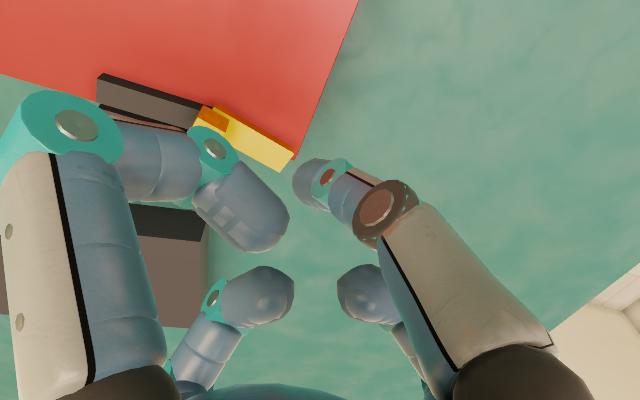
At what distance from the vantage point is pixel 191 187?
7.8 cm

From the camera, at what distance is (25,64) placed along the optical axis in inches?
7.55

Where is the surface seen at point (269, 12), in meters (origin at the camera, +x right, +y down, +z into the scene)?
(-0.024, -0.088, 0.181)

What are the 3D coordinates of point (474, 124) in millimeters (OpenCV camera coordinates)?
(113, -55, 281)

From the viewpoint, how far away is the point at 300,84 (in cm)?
20.3

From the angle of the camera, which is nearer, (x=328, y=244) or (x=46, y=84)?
(x=46, y=84)

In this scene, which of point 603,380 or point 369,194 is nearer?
point 369,194

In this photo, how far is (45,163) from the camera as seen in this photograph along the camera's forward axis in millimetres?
53

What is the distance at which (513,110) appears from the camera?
0.275 metres

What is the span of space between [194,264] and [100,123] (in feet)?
0.877

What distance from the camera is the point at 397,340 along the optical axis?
0.117 meters

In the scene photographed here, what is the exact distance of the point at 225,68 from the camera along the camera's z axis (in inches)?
7.73

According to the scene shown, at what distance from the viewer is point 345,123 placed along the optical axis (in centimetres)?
27.7

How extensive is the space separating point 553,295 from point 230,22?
0.417m

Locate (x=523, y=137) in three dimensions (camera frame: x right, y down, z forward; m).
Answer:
(0.153, -0.047, 0.290)

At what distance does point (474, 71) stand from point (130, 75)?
20.9cm

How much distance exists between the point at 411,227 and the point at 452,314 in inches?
0.79

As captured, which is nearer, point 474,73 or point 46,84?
point 46,84

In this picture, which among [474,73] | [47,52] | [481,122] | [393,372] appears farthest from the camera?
[393,372]

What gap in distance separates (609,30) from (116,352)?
0.311 metres

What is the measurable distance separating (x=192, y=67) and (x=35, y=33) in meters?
0.072

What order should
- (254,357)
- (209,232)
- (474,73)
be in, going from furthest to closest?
1. (254,357)
2. (209,232)
3. (474,73)

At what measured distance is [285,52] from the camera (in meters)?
0.192
